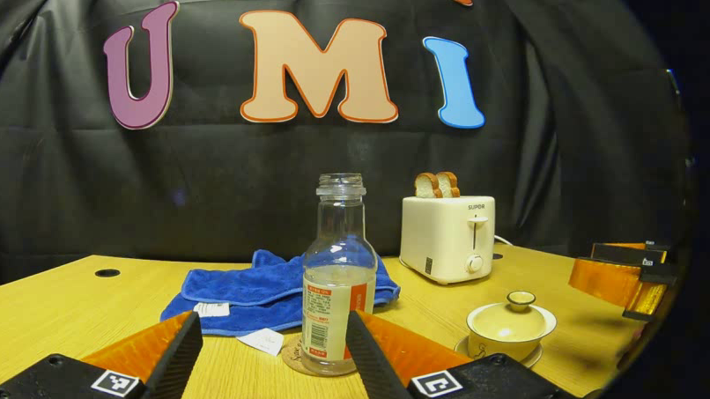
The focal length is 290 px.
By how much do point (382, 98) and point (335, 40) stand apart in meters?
0.188

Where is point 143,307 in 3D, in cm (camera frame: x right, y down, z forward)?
(-27.1, 17.4, 27.2)

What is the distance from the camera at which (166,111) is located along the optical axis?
18.25 inches

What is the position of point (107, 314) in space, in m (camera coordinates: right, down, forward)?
(-0.301, 0.177, 0.226)

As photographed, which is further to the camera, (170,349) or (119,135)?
(119,135)

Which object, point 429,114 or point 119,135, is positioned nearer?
point 119,135

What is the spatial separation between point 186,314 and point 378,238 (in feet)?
1.725

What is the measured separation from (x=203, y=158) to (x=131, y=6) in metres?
0.562

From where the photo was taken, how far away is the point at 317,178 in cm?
57.3

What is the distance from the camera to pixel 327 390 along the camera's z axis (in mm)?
180

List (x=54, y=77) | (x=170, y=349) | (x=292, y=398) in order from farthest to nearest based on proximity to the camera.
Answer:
(x=54, y=77)
(x=292, y=398)
(x=170, y=349)

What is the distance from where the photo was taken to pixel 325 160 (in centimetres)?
57.5

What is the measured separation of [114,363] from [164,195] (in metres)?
0.533

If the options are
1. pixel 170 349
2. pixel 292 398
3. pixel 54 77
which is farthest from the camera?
pixel 54 77

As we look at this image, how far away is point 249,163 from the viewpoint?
532 mm

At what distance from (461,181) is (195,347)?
671 millimetres

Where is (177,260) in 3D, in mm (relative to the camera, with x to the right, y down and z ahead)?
(-376, 157, 509)

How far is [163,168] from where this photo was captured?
1.572 ft

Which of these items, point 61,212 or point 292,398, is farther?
point 61,212

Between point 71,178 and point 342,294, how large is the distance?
68.1 cm

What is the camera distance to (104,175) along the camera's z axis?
43.4 centimetres

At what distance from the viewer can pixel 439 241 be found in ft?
1.440

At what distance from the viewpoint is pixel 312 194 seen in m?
0.574
